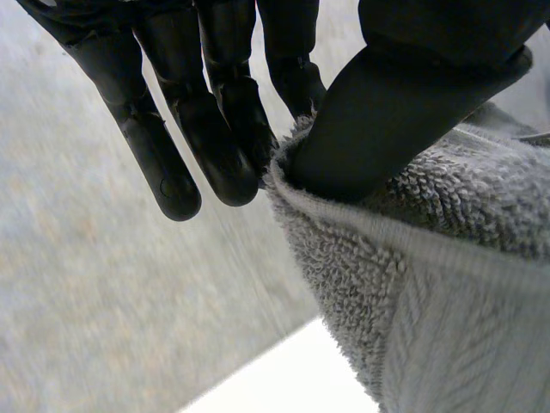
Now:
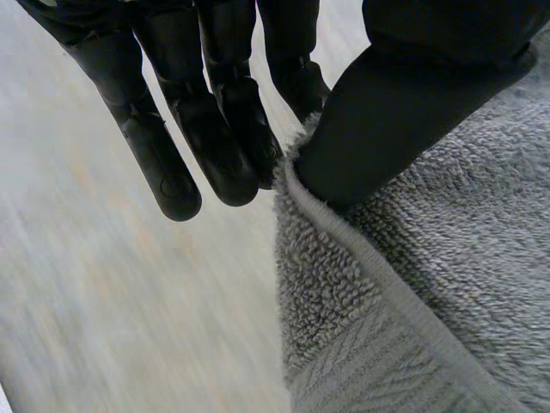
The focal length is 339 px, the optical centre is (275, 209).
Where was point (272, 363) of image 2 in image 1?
[159, 323]
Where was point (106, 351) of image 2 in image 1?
[6, 318]
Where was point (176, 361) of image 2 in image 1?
[74, 324]
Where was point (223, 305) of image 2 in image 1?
[117, 276]
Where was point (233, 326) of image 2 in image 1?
[125, 294]
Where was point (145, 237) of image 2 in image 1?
[47, 221]
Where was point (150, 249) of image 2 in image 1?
[51, 231]
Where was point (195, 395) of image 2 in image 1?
[90, 351]
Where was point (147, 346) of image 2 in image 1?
[47, 312]
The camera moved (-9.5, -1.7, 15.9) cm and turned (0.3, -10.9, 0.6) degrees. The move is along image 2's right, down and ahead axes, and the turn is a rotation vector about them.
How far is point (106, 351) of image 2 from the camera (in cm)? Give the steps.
Match in image 1: (6, 318)
Lens distortion: small
Corrected for the turn = (6, 318) rotated by (-0.3, 10.9, -0.6) degrees = (99, 309)
Parallax in y = 309 - 351 = -42 px
Pixels from centre = 309 - 209 = 100 px
Depth = (focal length * move down - pixels from centre * move ahead) / parallax = (339 * (-1.7) - 100 * 15.9) / (-42) = (-576.3 - 1590) / (-42) = -2166.3 / (-42) = 51.6 cm
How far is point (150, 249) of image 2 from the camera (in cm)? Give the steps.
Match in image 1: (51, 231)
Lens distortion: small
Corrected for the turn = (51, 231) rotated by (-0.3, 10.9, -0.6) degrees = (134, 232)
Parallax in y = 232 - 249 = -17 px
Pixels from centre = 232 - 209 = 23 px
Depth = (focal length * move down - pixels from centre * move ahead) / parallax = (339 * (-1.7) - 23 * 15.9) / (-17) = (-576.3 - 365.7) / (-17) = -942 / (-17) = 55.4 cm
